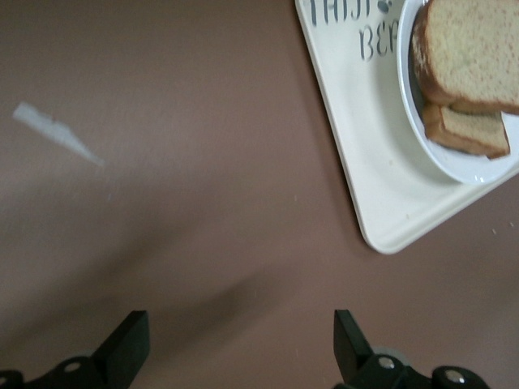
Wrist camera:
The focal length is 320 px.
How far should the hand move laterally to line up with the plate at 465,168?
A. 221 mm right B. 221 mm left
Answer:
A
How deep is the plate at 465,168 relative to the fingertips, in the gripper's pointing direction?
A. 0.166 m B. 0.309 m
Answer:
A
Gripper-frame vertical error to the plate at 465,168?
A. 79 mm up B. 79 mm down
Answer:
A
